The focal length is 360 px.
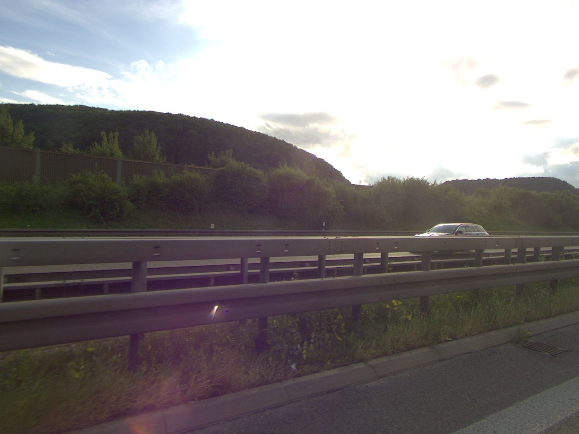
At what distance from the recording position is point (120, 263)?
3.07 metres

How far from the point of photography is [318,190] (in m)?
29.8

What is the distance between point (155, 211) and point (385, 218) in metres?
20.3

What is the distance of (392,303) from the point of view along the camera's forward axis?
17.7ft

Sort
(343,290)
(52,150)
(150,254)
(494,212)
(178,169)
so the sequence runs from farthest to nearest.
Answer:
(494,212), (178,169), (52,150), (343,290), (150,254)

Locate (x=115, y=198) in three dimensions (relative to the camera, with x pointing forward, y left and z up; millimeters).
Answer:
(21624, 10726, 1086)

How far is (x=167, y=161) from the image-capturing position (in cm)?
2791

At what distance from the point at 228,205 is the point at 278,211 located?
14.4 feet

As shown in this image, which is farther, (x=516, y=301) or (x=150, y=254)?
(x=516, y=301)

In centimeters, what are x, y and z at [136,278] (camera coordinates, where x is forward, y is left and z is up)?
(407, 178, -68)

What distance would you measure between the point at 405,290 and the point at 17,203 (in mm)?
22170

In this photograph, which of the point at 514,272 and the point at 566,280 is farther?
the point at 566,280

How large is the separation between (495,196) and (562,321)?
52.1 meters

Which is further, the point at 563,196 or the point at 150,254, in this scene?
the point at 563,196

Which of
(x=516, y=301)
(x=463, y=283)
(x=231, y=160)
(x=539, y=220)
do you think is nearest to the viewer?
(x=463, y=283)

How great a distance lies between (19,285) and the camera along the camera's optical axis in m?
3.53

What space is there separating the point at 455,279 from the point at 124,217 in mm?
21596

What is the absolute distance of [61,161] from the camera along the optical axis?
23.9 m

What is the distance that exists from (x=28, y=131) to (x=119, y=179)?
24.6ft

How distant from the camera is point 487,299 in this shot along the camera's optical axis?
5.79 metres

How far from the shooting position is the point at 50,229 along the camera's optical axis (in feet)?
55.8

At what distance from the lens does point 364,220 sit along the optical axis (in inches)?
1333

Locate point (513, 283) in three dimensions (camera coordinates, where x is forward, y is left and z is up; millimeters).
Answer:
(6721, -4128, -1169)
